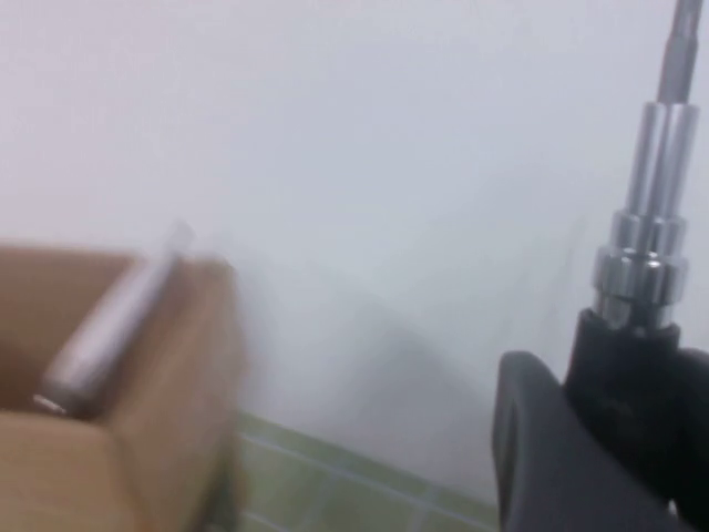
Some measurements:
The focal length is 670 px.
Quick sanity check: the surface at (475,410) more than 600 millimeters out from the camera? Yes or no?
No
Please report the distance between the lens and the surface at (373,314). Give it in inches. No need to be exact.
13 inches
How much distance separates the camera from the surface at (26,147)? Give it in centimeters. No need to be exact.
36 centimeters
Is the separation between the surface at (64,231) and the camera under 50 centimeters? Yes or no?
Yes
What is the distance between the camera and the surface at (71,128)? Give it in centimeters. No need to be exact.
34 centimeters
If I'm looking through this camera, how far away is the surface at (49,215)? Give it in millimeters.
381 millimeters
